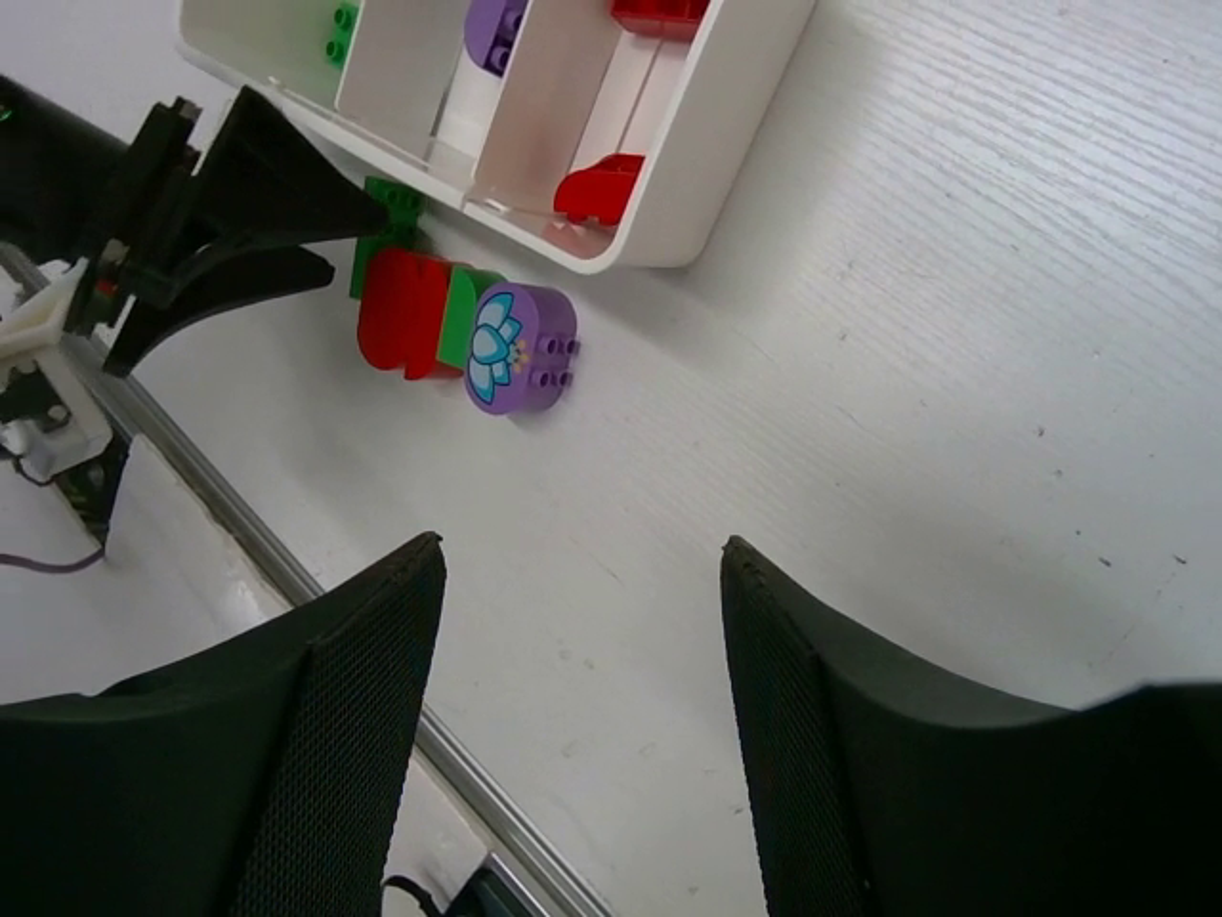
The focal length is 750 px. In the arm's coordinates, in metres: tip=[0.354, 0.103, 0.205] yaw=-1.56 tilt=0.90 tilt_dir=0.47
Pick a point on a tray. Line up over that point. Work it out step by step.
Tray: at (697, 153)
Where the gripper would land: (822, 468)
Gap right in the image ~ -0.035 m
Gap up in the image ~ 0.117 m
Image right, in the arm's axes = (cos(yaw), sin(yaw)) = (cos(-1.56), sin(-1.56)) = (0.011, -1.000)
Image up, in the arm's axes = (-sin(yaw), cos(yaw)) = (1.000, 0.011)
Move = gap right * image right + gap up * image up = -0.035 * (0.011, -1.000) + 0.117 * (1.000, 0.011) = (0.117, 0.036) m
New position = tip + move = (0.354, 0.103) + (0.117, 0.036) = (0.471, 0.139) m
Distance to move = sqrt(0.117**2 + 0.036**2) = 0.122 m
Already lined up (within 0.02 m)? 0.122 >= 0.02, so no
